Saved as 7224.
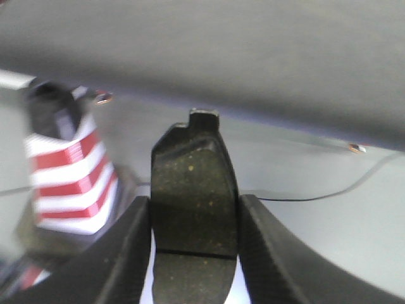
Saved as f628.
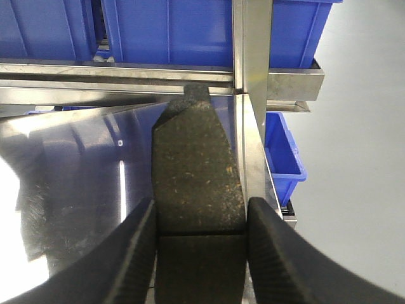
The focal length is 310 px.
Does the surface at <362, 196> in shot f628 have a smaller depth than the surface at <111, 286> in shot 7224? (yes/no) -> No.
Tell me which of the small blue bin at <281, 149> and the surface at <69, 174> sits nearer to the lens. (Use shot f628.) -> The surface at <69, 174>.
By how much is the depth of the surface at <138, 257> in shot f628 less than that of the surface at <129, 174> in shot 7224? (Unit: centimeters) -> 117.3 cm.
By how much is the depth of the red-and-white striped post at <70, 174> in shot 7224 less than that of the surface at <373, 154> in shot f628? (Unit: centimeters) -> 69.6 cm.
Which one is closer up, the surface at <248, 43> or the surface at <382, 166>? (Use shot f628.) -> The surface at <248, 43>.
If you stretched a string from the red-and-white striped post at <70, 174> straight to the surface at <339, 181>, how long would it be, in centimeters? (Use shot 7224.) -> 118.0 cm.
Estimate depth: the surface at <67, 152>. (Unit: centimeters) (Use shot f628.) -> 52.7 cm.
